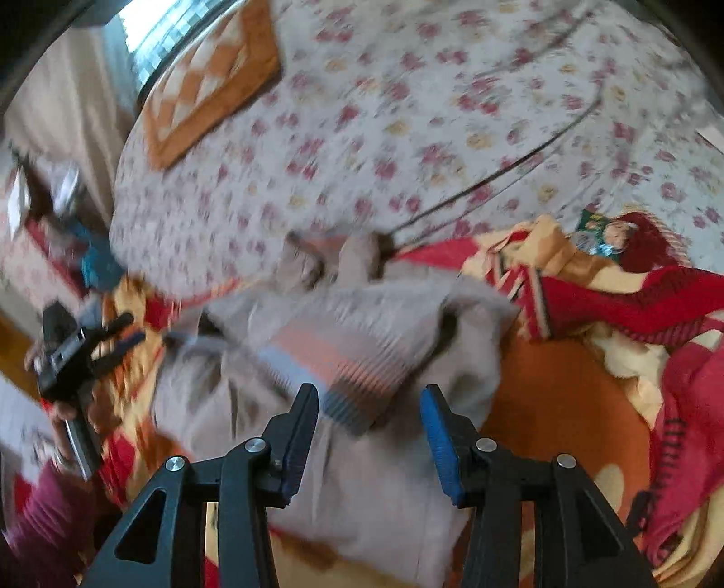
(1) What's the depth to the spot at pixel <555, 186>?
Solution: 24.0 cm.
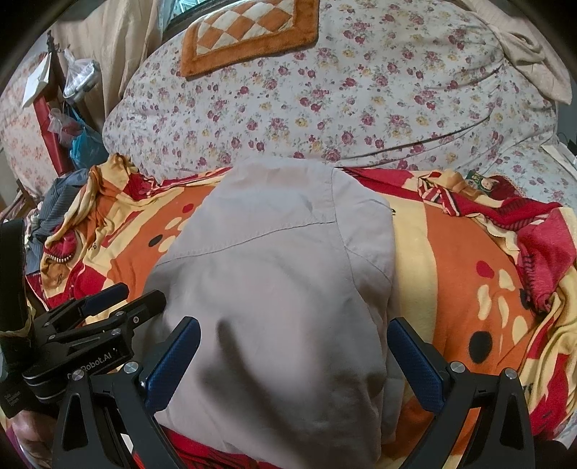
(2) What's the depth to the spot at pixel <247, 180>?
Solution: 24.9 cm.
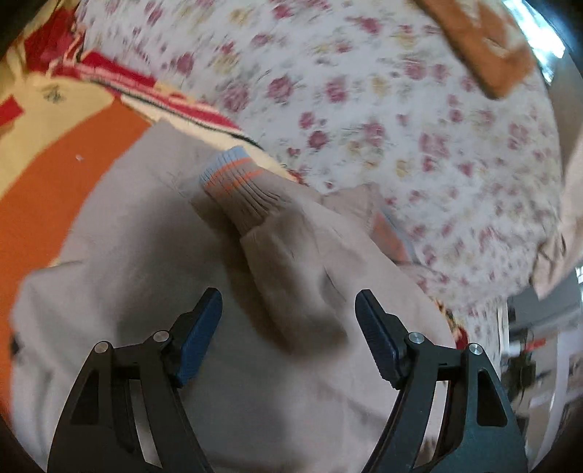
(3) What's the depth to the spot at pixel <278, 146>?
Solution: 22.6 cm.
